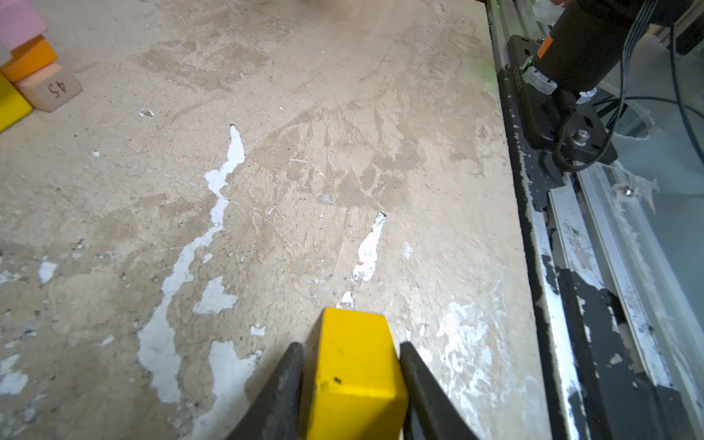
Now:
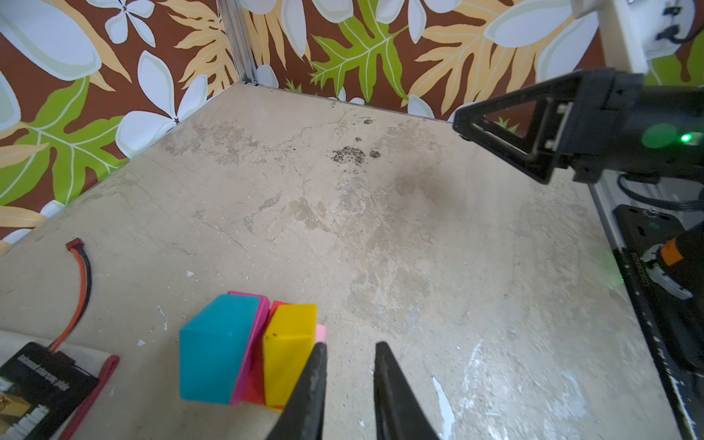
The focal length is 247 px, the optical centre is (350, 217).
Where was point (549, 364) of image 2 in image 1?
[390, 131]
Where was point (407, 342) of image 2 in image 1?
[210, 96]
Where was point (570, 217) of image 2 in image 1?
[461, 41]
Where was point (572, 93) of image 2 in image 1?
moved
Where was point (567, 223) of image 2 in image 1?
[456, 44]
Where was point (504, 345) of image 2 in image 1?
[341, 112]
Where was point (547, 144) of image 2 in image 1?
moved
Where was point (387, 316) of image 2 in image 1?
[192, 74]
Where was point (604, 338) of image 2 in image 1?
[461, 120]
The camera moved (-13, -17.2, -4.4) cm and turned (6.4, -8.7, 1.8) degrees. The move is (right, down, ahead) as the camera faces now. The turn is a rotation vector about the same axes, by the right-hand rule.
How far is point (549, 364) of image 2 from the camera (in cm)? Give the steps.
Same point in image 1: (390, 131)
Lens distortion: small, but non-square pixels can throw off triangulation
Estimated depth ~ 23.2 cm
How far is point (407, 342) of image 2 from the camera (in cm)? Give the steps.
Same point in image 1: (210, 96)
Lens distortion: small, but non-square pixels can throw off triangulation
Estimated depth ~ 24.2 cm
